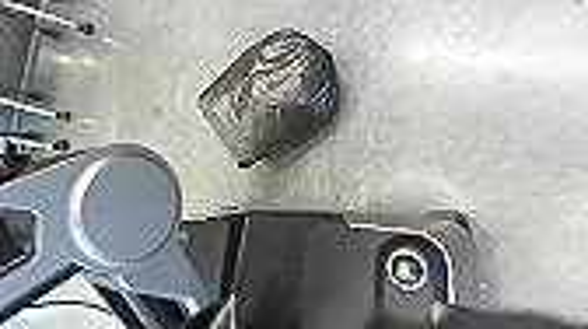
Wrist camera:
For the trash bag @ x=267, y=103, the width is 327 millimetres.
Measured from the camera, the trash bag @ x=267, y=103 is 722 millimetres away.
